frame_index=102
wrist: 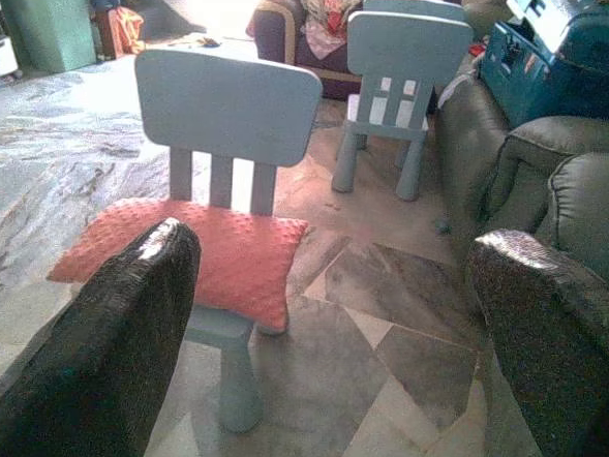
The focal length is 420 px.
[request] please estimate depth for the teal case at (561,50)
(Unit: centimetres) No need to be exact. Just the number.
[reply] 89
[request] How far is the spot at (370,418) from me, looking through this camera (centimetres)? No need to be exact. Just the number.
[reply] 92
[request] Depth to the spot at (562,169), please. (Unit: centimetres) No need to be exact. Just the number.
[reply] 71
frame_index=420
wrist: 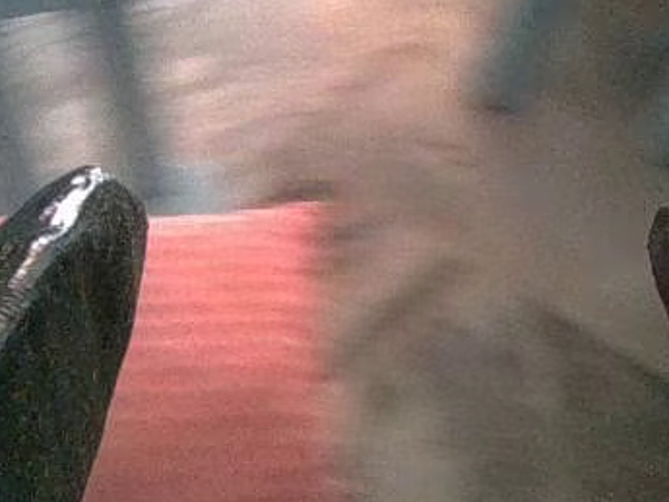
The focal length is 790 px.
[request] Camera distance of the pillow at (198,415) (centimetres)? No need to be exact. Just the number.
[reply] 44
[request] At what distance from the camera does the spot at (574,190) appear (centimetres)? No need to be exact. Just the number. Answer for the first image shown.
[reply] 66
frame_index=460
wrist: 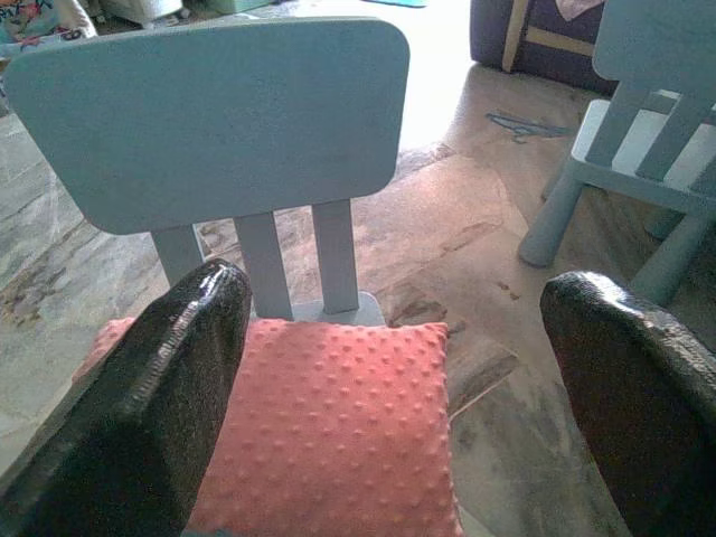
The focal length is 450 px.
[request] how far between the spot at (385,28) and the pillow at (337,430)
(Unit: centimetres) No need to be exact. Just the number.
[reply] 39
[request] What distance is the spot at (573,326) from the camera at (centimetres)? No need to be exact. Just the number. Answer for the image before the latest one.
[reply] 91
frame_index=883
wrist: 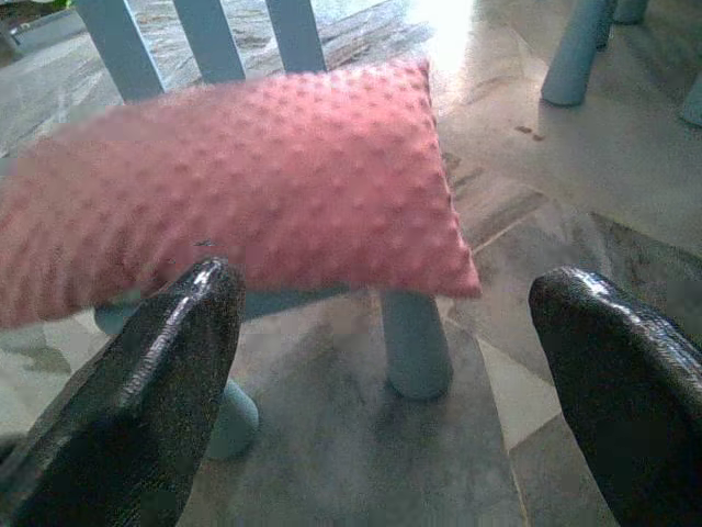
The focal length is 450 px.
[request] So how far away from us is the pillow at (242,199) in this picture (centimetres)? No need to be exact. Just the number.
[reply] 31
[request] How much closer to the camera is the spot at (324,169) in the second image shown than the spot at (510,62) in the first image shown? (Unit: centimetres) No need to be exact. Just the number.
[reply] 16
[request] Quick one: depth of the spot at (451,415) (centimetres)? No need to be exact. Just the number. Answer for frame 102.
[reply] 94
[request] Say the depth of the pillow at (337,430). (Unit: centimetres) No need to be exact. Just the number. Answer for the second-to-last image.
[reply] 42
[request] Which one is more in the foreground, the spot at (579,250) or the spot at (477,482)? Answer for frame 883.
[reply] spot at (477,482)
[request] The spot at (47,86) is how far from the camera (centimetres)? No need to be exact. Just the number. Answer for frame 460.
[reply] 39
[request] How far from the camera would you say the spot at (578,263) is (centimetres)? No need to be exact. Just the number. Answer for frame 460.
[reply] 107
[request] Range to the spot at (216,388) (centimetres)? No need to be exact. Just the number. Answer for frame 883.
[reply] 8
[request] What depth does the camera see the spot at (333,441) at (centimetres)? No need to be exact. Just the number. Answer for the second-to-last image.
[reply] 42
